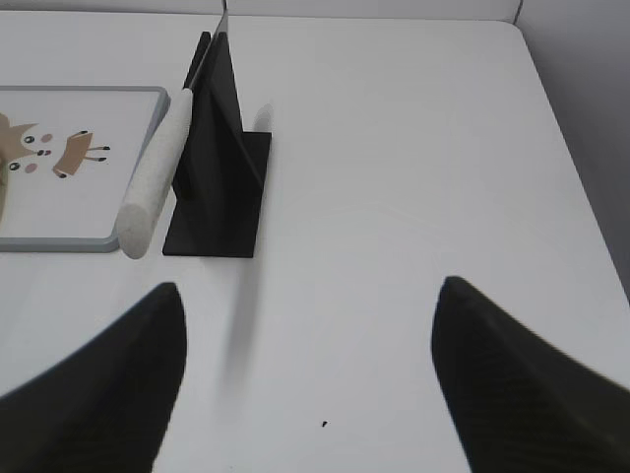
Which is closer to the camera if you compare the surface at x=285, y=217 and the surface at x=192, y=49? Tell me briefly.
I'd say the surface at x=285, y=217.

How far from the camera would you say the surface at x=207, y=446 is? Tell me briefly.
Roughly 327 millimetres.

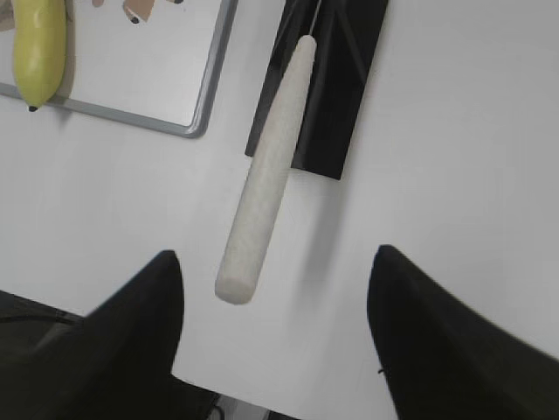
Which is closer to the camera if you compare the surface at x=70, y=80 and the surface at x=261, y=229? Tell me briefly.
I'd say the surface at x=261, y=229.

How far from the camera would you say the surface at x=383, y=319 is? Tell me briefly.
Roughly 108 millimetres.

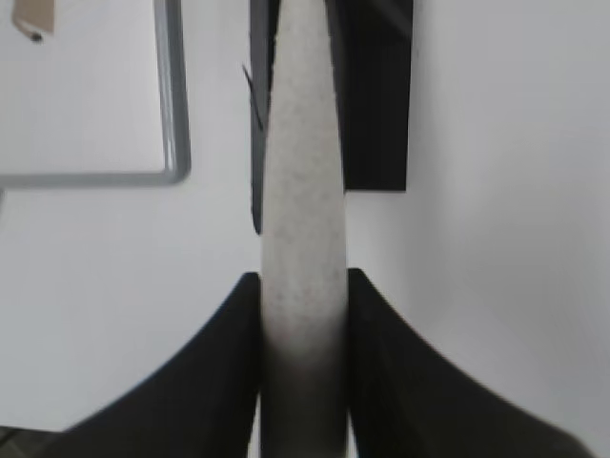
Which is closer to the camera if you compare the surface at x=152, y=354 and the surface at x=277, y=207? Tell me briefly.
I'd say the surface at x=277, y=207.

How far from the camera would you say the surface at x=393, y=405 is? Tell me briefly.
Roughly 66 millimetres.

